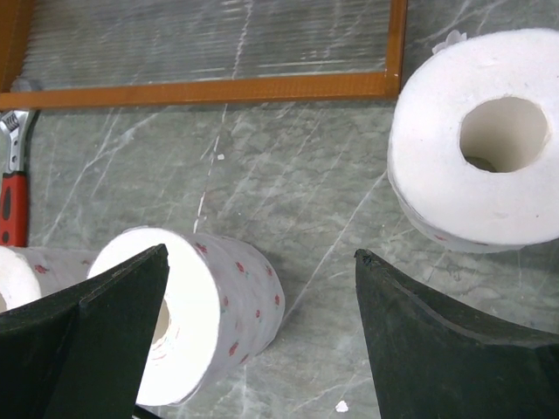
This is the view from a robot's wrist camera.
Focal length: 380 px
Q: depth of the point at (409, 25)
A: 32.6 centimetres
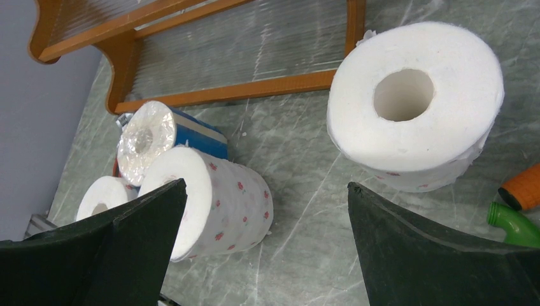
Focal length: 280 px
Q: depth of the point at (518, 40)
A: 26.2 centimetres
